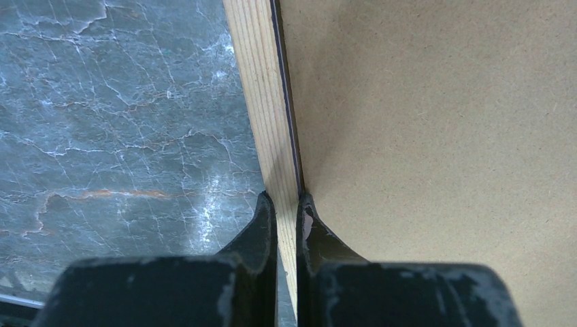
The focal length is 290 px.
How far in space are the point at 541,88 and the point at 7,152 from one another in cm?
26.0

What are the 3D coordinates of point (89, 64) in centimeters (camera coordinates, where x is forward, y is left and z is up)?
(12.6, 8.8, 4.3)

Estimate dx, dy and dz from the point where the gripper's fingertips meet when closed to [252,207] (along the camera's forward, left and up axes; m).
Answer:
(0.019, 0.021, -0.006)

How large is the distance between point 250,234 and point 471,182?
0.118m

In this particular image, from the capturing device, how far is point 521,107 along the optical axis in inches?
4.87

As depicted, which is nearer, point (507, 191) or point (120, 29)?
point (120, 29)

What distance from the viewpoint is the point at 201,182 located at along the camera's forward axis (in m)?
0.160

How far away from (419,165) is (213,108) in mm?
102

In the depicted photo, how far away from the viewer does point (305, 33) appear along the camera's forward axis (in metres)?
0.113

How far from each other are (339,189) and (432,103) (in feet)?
0.198

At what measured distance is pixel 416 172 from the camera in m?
0.146

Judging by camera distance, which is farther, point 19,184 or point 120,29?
point 19,184

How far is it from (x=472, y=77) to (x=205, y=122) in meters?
0.117

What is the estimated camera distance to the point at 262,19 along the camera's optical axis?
0.103 m

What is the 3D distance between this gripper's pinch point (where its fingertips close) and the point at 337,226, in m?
0.040

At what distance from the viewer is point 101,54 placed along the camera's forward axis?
0.123m

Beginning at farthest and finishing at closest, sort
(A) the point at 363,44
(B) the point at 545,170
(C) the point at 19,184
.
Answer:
(C) the point at 19,184
(B) the point at 545,170
(A) the point at 363,44

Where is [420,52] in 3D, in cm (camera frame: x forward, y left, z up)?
(11.4, -5.0, 4.3)

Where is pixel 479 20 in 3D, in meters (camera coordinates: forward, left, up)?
(0.106, -0.068, 0.052)

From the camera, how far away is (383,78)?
120 mm

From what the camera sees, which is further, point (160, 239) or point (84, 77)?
point (160, 239)

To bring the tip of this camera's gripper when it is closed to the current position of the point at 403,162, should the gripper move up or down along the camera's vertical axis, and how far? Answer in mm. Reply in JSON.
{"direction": "up", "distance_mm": 20}

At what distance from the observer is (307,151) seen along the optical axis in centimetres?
14.3

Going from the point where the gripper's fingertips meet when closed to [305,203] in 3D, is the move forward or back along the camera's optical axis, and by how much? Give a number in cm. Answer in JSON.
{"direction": "back", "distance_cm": 2.3}

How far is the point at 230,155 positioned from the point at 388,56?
0.282 feet

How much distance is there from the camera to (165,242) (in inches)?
7.57

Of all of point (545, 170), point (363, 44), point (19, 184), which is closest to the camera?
point (363, 44)
